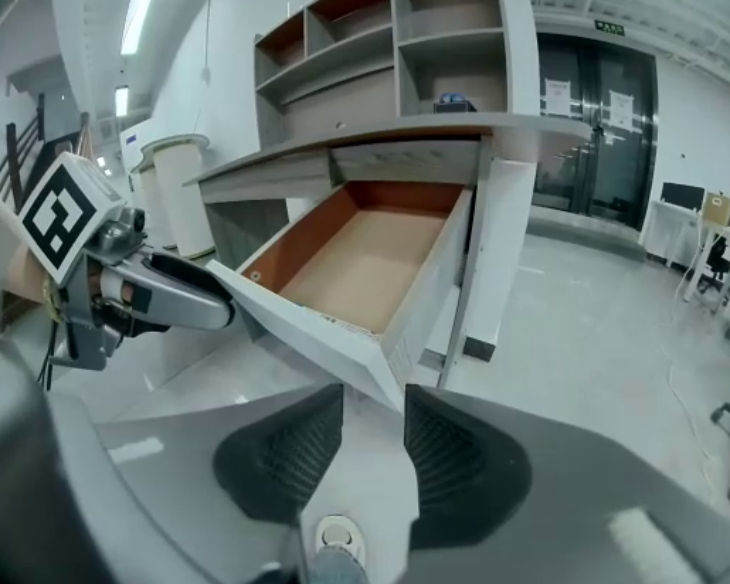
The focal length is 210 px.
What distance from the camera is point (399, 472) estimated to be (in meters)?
0.46

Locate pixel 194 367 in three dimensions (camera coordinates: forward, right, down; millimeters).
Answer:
(763, -729, 330)

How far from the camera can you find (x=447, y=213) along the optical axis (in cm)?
27.8

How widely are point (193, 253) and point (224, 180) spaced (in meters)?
1.02

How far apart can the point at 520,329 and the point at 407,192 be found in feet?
3.09

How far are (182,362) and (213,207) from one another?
0.67 meters

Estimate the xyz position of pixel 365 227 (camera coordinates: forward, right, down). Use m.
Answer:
(0.297, 0.000, -0.092)

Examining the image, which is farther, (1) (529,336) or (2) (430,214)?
(1) (529,336)

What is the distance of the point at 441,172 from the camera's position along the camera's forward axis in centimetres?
21.4

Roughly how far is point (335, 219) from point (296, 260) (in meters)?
0.09

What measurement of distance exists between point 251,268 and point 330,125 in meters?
0.73

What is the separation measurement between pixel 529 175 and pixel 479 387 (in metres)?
0.68

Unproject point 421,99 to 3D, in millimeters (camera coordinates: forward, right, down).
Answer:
(459, 155, -536)

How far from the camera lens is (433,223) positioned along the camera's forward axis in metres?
0.27

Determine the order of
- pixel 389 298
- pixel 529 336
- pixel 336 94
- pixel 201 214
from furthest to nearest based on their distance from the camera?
pixel 201 214 → pixel 529 336 → pixel 336 94 → pixel 389 298

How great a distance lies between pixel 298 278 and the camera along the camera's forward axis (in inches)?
10.16

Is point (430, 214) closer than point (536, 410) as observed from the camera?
Yes

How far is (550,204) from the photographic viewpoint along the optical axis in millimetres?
2134

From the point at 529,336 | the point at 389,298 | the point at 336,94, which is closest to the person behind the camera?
the point at 389,298

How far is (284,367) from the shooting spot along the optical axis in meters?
0.78

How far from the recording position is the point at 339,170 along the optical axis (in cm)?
28.4

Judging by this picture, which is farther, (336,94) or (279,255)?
(336,94)

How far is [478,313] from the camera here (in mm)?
688
